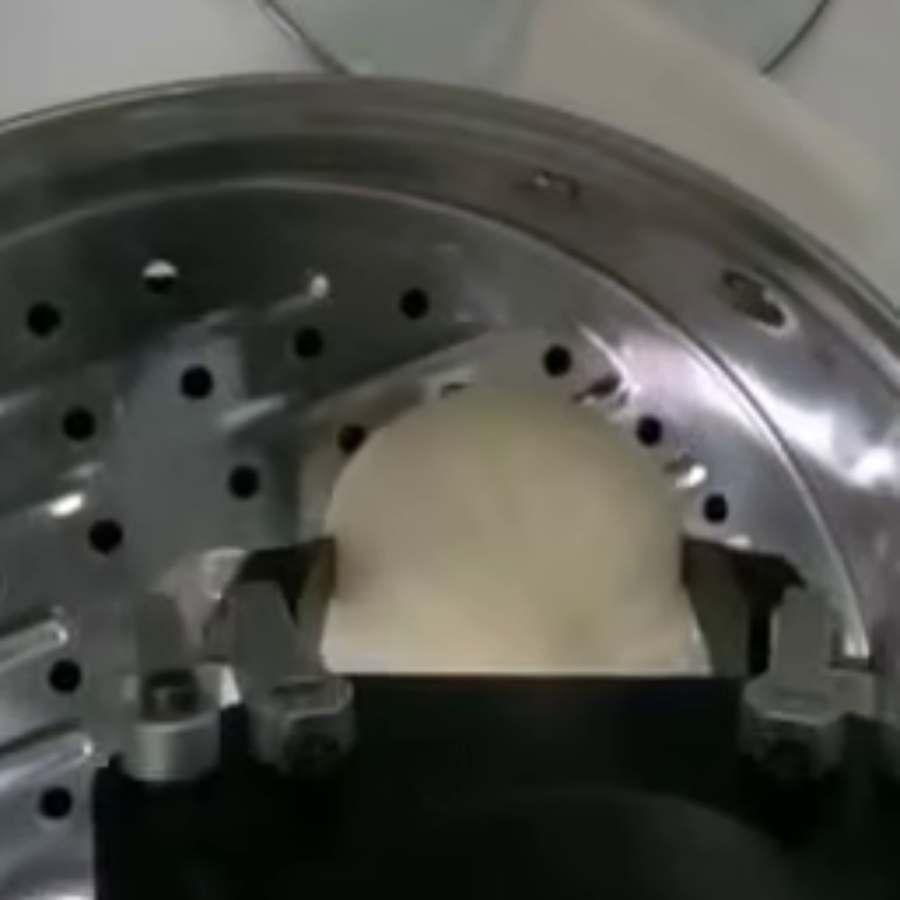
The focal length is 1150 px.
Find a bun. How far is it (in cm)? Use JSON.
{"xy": [509, 548], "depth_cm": 23.1}
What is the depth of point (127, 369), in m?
0.245
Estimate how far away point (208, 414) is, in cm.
24.6
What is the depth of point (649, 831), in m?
0.129
